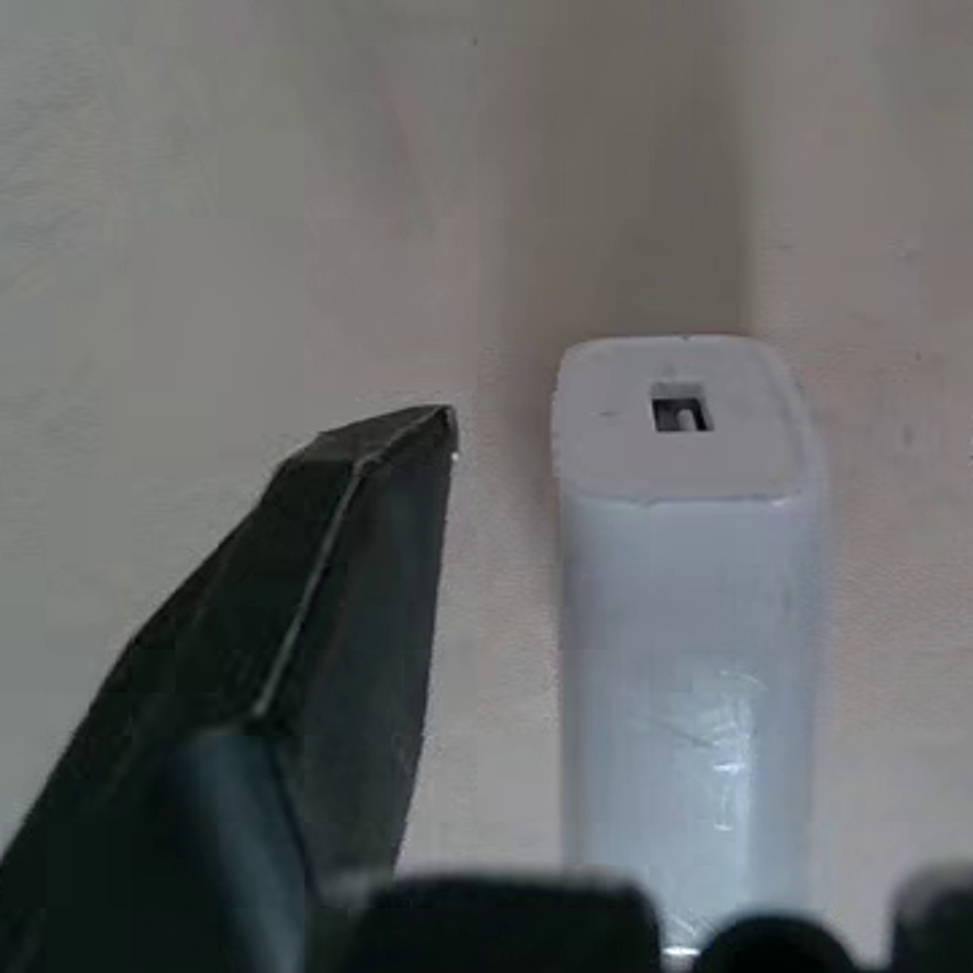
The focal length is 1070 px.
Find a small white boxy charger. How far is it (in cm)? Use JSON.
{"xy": [688, 454], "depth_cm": 9.4}
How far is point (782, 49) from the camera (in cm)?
11.1
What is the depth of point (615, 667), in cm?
9.2
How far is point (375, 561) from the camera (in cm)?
7.5
